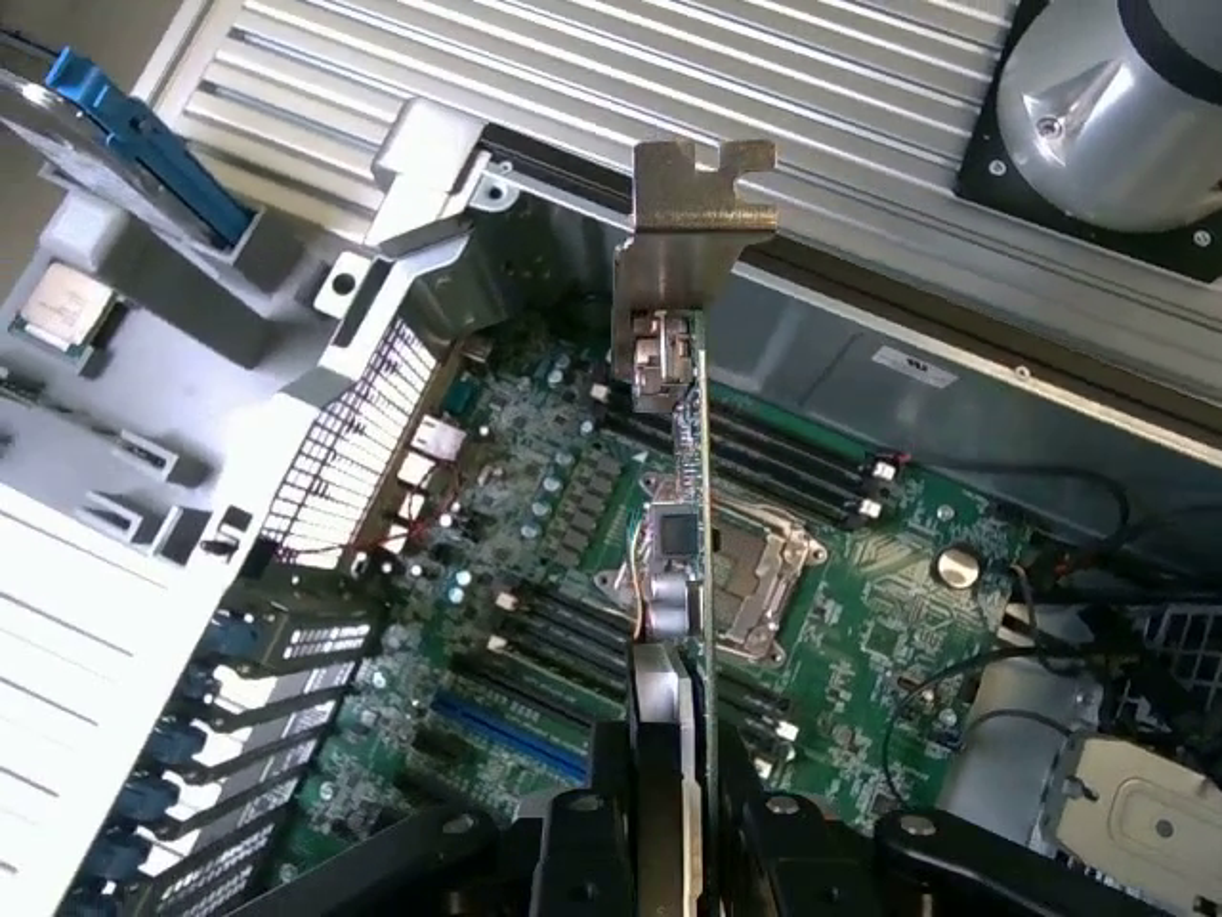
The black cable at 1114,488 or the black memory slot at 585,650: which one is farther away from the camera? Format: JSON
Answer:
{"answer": "black memory slot"}
